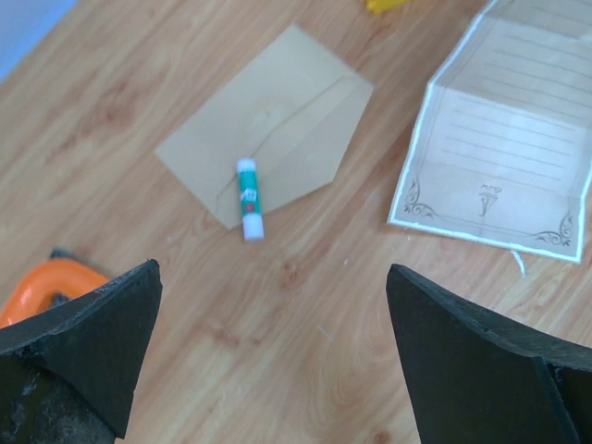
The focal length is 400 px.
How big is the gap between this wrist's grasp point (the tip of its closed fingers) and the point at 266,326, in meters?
0.252

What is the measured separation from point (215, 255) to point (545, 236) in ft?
1.053

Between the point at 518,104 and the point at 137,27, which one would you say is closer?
the point at 518,104

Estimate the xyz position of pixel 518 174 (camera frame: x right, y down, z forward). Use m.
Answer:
(0.214, -0.046, 0.395)

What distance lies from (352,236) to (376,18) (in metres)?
0.255

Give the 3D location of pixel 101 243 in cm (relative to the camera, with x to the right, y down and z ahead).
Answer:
(-20.9, 2.3, 41.7)

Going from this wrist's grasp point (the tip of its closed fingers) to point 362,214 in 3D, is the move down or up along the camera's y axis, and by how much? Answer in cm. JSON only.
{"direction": "up", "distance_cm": 2.7}

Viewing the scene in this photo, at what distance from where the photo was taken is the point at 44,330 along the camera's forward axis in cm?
8.0

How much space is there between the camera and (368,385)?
369 millimetres

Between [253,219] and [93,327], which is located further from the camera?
[253,219]

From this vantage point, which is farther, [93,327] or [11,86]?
[11,86]

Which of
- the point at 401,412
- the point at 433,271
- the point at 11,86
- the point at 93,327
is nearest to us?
the point at 93,327

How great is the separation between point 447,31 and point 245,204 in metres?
0.296

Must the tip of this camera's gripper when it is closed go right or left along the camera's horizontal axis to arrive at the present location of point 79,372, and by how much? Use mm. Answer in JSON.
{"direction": "left", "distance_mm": 39}

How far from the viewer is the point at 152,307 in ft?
0.455

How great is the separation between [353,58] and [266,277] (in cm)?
26.1

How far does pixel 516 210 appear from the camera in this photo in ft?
1.307

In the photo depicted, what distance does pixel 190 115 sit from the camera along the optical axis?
1.464 ft

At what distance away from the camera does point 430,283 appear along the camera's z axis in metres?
0.121

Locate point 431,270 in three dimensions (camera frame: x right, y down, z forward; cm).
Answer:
(13.0, 4.7, 39.0)

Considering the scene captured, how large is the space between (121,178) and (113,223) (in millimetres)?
52

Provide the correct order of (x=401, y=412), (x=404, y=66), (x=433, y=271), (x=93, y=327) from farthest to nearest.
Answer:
(x=404, y=66) → (x=433, y=271) → (x=401, y=412) → (x=93, y=327)

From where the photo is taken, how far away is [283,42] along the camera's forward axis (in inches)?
18.13

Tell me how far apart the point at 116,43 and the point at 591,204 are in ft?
1.802

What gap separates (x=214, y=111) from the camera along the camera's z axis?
1.459 feet

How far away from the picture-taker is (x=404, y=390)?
366mm

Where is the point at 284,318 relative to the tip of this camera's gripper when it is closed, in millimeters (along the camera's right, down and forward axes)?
(-3, 75, 238)
